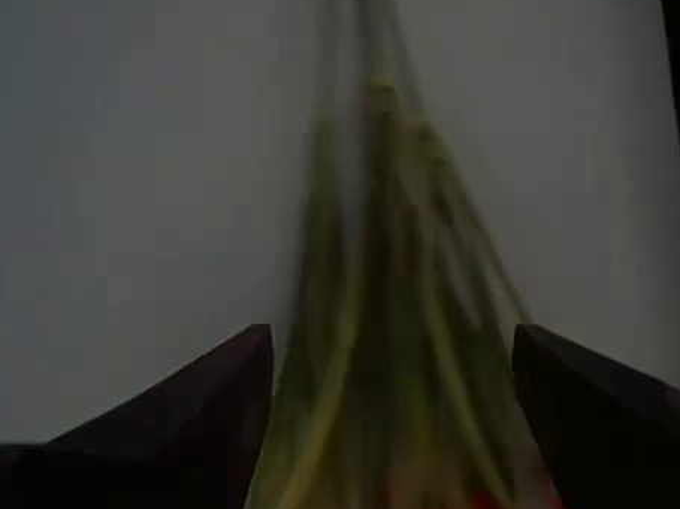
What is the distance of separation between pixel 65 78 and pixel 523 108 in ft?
0.458

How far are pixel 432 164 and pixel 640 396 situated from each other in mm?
89

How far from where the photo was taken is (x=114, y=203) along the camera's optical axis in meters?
0.148

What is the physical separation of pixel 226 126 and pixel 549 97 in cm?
9.9

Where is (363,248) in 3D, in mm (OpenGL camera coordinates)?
(7, 2, -140)

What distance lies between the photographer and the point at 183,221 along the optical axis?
14.8cm

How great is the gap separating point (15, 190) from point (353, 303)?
0.107 m

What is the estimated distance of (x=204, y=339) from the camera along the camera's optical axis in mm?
148

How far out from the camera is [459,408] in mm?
131

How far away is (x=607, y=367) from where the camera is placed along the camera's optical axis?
3.23 inches

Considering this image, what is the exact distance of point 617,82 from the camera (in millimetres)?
148

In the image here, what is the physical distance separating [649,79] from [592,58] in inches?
0.74

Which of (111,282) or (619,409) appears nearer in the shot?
(619,409)

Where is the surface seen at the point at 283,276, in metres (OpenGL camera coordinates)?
(-0.017, -0.007, -0.148)

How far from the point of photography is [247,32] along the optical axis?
14.8 centimetres

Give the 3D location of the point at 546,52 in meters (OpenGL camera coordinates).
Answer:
(0.063, 0.062, -0.148)

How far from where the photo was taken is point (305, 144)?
0.486 ft

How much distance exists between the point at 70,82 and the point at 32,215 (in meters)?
0.042

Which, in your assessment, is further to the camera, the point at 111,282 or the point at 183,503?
the point at 111,282

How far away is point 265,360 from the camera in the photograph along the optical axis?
0.097 meters
